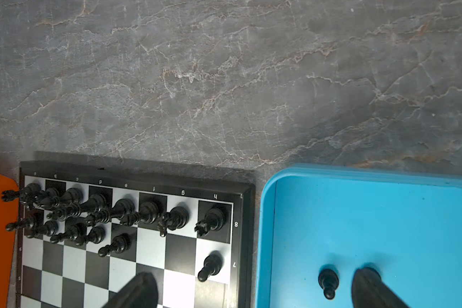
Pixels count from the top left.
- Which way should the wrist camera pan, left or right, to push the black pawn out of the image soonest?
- Left.
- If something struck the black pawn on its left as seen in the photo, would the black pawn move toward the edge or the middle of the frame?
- The edge.
